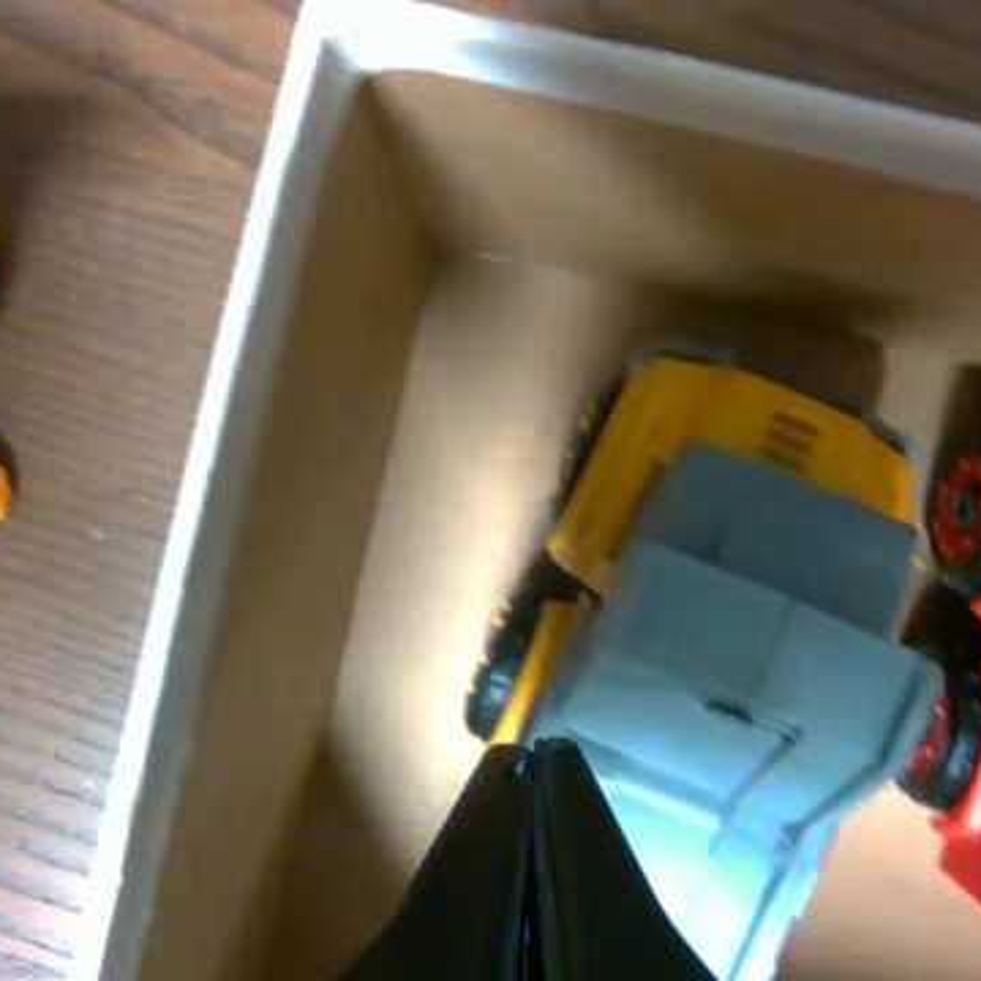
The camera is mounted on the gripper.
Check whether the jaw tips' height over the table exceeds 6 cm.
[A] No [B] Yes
B
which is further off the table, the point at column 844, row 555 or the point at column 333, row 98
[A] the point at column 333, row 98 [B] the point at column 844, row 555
A
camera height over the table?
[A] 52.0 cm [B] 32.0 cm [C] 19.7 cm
C
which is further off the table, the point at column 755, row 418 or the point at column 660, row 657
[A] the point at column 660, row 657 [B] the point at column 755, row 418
A
